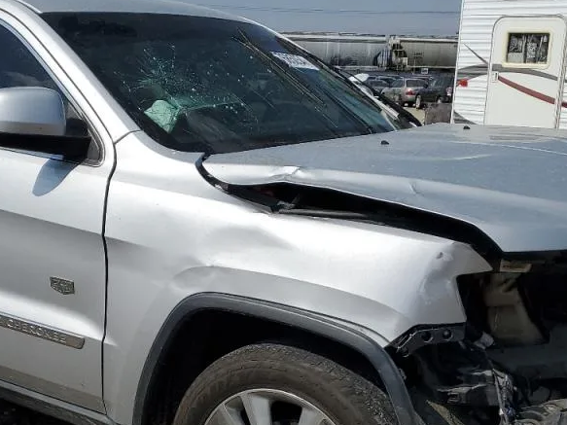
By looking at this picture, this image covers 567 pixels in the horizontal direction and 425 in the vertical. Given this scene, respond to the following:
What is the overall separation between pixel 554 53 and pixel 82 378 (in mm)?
8700

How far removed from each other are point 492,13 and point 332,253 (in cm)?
912

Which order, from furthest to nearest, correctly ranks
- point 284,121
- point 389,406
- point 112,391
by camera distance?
point 284,121 > point 112,391 > point 389,406

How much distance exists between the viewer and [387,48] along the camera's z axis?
5141 cm

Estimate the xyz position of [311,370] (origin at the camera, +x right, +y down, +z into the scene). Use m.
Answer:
(0.08, 0.45, 2.78)

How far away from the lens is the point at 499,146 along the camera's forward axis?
3.51 meters

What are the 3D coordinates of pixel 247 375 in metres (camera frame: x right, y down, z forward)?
(-0.11, 0.48, 2.89)

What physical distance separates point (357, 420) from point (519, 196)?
76 cm

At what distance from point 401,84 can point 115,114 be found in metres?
36.0

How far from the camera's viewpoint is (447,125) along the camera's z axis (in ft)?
14.4

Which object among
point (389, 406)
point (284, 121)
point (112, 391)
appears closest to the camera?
point (389, 406)

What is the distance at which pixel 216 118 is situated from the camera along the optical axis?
3562 millimetres

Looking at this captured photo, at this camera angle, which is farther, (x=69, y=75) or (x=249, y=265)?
(x=69, y=75)

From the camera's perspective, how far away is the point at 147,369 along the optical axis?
10.2ft

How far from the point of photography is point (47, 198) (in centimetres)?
333

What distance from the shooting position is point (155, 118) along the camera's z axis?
3.38m

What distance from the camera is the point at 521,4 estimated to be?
36.5 ft

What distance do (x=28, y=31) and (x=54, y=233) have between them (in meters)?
0.80

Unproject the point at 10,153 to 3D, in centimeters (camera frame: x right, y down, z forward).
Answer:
(-98, -21, 349)

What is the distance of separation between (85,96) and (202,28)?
3.01 feet

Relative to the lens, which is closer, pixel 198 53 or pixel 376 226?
pixel 376 226

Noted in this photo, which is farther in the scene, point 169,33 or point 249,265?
point 169,33

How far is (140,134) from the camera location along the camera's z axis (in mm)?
3258
